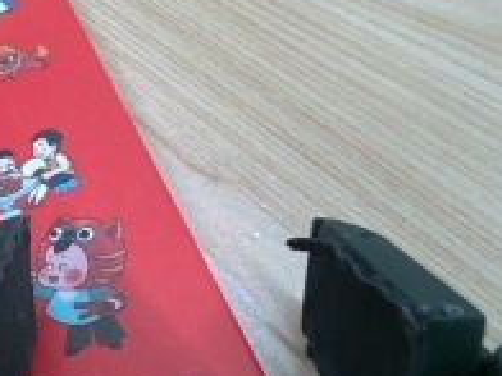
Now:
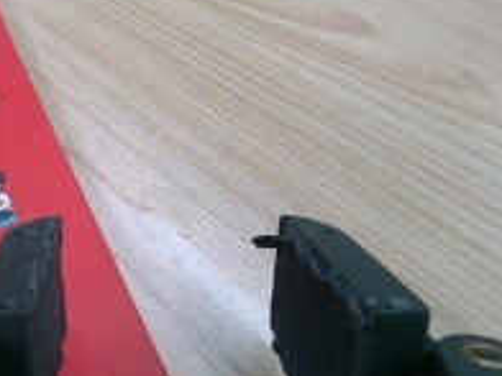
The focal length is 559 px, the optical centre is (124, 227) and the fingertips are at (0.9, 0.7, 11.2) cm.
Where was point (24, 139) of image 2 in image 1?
[81, 96]
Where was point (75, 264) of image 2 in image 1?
[144, 236]
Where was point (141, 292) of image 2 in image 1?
[221, 267]
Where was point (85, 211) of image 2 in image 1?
[154, 177]
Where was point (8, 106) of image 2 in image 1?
[63, 60]
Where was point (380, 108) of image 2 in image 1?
[477, 77]
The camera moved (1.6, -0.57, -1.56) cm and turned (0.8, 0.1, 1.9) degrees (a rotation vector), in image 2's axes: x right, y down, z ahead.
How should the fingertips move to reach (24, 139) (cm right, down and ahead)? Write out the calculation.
In image 1: (81, 96)
Lens distortion: small
With the camera's turn undone = (81, 96) rotated by (-0.8, -0.1, -1.9) degrees = (76, 106)
Shift in x = 76 - 24 = 52 px
Pixels from centre = 76 - 124 = -48 px
Depth = (focal length × move right - pixels from centre × move ahead) / shift = (559 × 1.6 - (-48) × (-1.56)) / 52 = (894.4 - 74.88) / 52 = 819.52 / 52 = 15.8 cm
Right of the camera = (x - centre x) × depth / focal length = (24 - 124) × 15.8 / 559 = -2.8 cm
Down from the camera = (y - centre y) × depth / focal length = (139 - 227) × 15.8 / 559 = -2.5 cm
Offset = (right, down, depth) - fingertips = (-2.8, -2.5, 15.8) - (0.9, 0.7, 11.2) = (-3.7, -3.2, 4.6) cm
Would closing now pinch that exact spot? no
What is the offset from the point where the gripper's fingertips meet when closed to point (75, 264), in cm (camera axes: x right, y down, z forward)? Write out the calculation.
In image 1: (144, 236)
Lens distortion: small
With the camera's turn undone = (144, 236) rotated by (-0.8, -0.1, -1.9) degrees = (143, 243)
Shift in x = 143 - 75 = 68 px
Pixels from centre = 143 - 124 = 19 px
Depth = (focal length × move right - pixels from centre × move ahead) / shift = (559 × 1.6 - 19 × (-1.56)) / 68 = (894.4 - (-29.64)) / 68 = 924.04 / 68 = 13.6 cm
Right of the camera = (x - centre x) × depth / focal length = (75 - 124) × 13.6 / 559 = -1.2 cm
Down from the camera = (y - centre y) × depth / focal length = (264 - 227) × 13.6 / 559 = 0.9 cm
Offset = (right, down, depth) - fingertips = (-1.2, 0.9, 13.6) - (0.9, 0.7, 11.2) = (-2.1, 0.2, 2.4) cm
Would closing now pinch that exact spot? no
